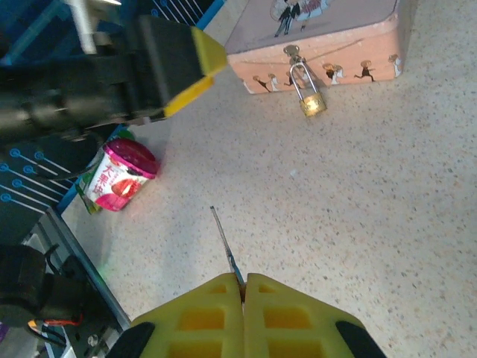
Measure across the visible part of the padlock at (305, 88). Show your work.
Physical size ~ 7.4 cm
Opposite edges: (295, 62), (316, 113)
Size in pixels = sqrt((316 - 295)**2 + (113 - 62)**2) = 55 px
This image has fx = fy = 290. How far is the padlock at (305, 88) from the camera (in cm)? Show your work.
Depth = focal length * physical size / size in pixels = 290 * 7.4 / 55 = 39.0 cm
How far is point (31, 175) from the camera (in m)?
0.64
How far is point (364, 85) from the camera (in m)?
0.39
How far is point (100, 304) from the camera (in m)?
0.43
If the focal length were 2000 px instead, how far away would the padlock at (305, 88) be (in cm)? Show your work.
Depth = focal length * physical size / size in pixels = 2000 * 7.4 / 55 = 269.1 cm
